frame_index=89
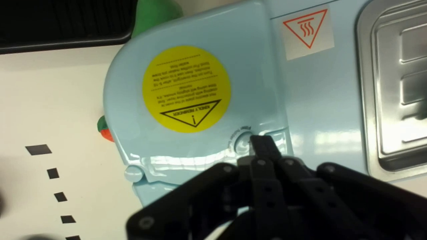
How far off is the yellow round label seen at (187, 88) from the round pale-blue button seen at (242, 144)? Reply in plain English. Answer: About 2.4 inches.
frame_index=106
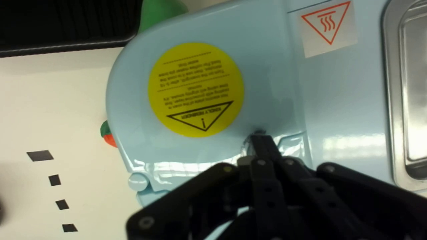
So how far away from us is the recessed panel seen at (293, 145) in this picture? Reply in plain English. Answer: 7.0 inches.
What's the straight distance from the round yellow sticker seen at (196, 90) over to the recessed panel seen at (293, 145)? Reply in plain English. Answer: 3.2 inches or so.
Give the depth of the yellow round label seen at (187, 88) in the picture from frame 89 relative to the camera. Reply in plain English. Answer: 7.0 inches, roughly.
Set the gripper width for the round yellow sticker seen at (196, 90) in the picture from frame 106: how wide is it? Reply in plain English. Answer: That'd be about 2.5 inches.
